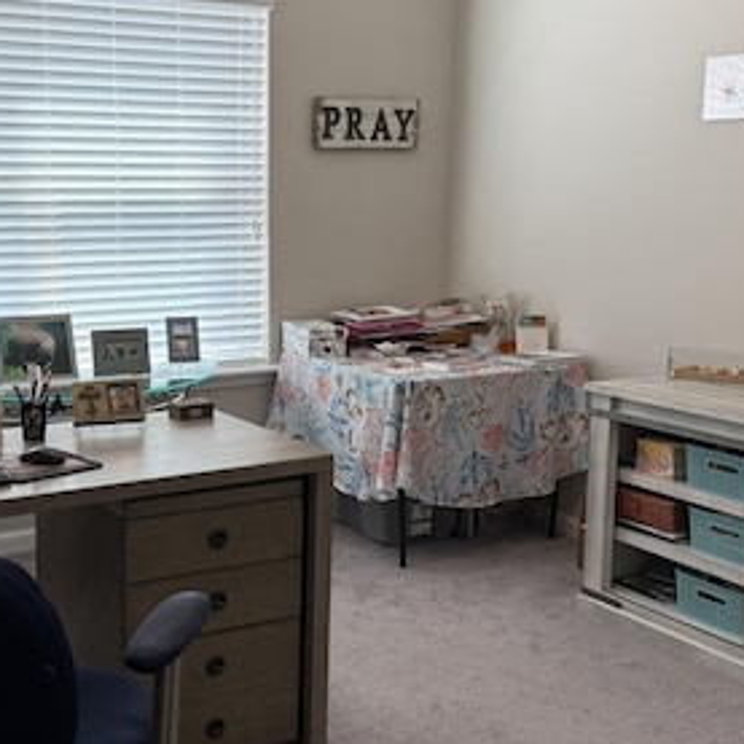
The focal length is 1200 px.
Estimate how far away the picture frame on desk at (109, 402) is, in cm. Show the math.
Opposite edges: (71, 404), (146, 401)
Real span ≈ 19.0 cm
Span in the image = √((146 − 71)² + (404 − 401)²) = 75 px
Depth = focal length × real span / span in the image = 1200 × 19.0 / 75 = 304.0 cm
